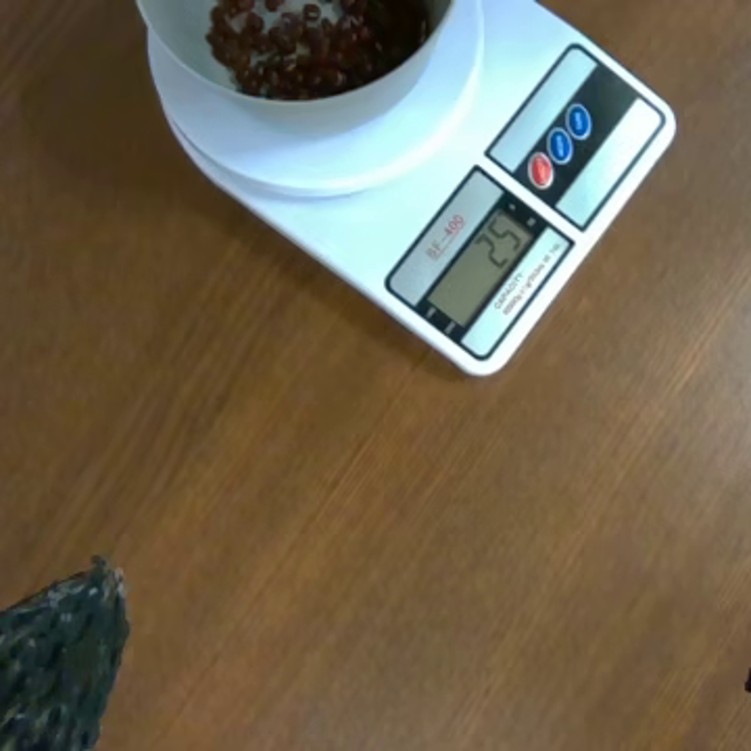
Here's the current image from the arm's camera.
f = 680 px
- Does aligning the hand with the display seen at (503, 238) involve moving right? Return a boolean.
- True
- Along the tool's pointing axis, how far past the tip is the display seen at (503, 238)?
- About 22.2 cm, forward only.
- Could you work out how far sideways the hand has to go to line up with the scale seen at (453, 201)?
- About 0.1 cm right.
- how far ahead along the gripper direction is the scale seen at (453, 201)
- 22.8 cm in the pointing direction.
